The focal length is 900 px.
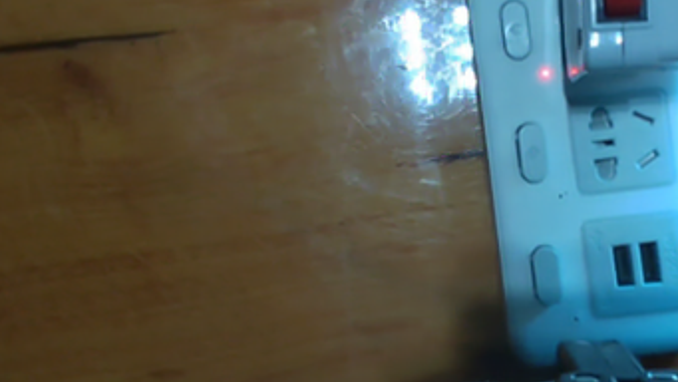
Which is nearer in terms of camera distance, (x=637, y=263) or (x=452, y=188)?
(x=637, y=263)

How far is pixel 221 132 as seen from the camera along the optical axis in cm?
34.6

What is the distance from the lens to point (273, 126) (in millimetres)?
343

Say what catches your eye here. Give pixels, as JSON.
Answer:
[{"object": "socket", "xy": [587, 92]}]

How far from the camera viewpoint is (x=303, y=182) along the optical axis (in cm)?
34.2

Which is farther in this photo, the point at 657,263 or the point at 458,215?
the point at 458,215

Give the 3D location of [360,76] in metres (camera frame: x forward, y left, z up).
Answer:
(0.338, -0.008, 0.043)

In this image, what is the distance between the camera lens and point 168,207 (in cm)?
35.0

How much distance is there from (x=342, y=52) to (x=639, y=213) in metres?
0.124

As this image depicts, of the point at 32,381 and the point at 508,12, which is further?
the point at 32,381

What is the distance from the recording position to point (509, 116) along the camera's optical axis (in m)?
0.301

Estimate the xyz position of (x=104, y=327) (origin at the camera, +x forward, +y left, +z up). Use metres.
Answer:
(0.355, 0.088, -0.051)

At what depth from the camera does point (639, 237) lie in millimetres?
296

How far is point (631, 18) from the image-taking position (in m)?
0.235

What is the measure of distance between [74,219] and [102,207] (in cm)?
1.1

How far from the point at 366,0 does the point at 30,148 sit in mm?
139

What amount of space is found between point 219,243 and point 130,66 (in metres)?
0.075

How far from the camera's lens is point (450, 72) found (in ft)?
1.094
